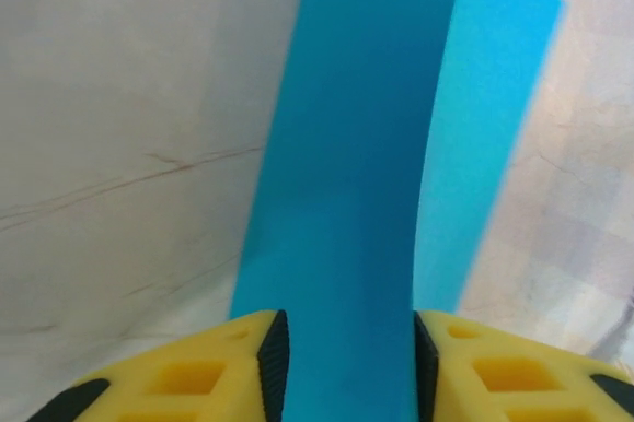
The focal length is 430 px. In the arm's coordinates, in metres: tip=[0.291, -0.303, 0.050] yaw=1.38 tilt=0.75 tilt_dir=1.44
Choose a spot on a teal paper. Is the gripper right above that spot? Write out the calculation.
Teal paper: at (330, 242)
Going straight down, the gripper lands at: (267, 269)
Gap right in the picture ≈ 0.020 m
Gap up in the picture ≈ 0.000 m
Picture right, in the arm's axes = (cos(yaw), sin(yaw)) = (cos(1.38), sin(1.38)) = (0.190, 0.982)
Picture up, in the arm's axes = (-sin(yaw), cos(yaw)) = (-0.982, 0.190)
Move = gap right · picture right + gap up · picture up = 0.020 · (0.190, 0.982) + 0.000 · (-0.982, 0.190) = (0.004, 0.020) m
New position = tip + move = (0.291, -0.303) + (0.004, 0.020) = (0.295, -0.283) m
Distance to move = √(0.004² + 0.020²) = 0.02040 m
Lined up (within 0.02 m)? 0.02040 ≥ 0.02, so no
